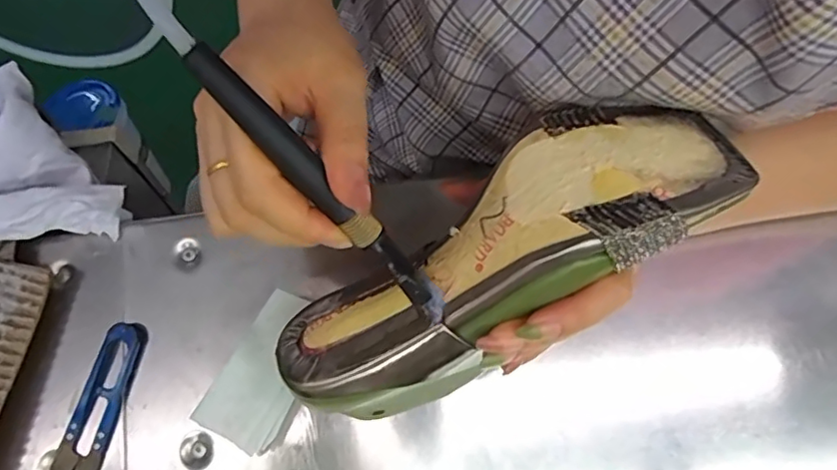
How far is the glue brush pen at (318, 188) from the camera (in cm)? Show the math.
Edge pixels: (191, 46), (440, 318)
True size across the view ≈ 14.5 cm
Size in pixels = sqrt((440 - 191)^2 + (318 - 46)^2) = 369 px
Focal length ≈ 560 px
Distance from the camera = focal length * true size / size in pixels = 560 * 14.5 / 369 = 22.0 cm
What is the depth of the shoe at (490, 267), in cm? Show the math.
Edge pixels: (292, 394), (703, 118)
True size across the view ≈ 22.3 cm
Size in pixels = sqrt((703 - 292)^2 + (394 - 118)^2) = 495 px
Distance from the camera = focal length * true size / size in pixels = 560 * 22.3 / 495 = 25.2 cm
